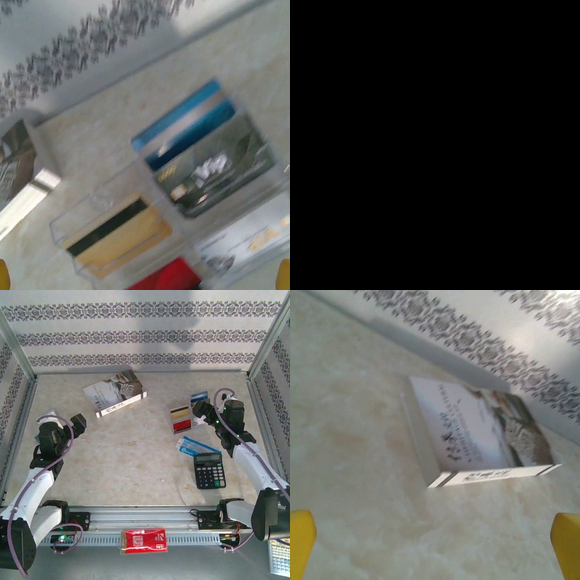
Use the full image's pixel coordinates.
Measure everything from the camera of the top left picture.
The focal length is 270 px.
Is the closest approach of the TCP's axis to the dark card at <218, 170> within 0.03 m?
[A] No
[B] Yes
[A] No
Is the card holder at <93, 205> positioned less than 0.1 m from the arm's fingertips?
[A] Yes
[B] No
[B] No
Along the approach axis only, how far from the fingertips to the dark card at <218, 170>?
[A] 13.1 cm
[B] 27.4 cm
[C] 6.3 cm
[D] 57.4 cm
[A] 13.1 cm
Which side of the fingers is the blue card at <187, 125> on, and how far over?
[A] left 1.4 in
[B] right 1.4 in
[B] right 1.4 in
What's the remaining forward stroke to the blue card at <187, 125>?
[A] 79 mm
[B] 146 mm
[B] 146 mm
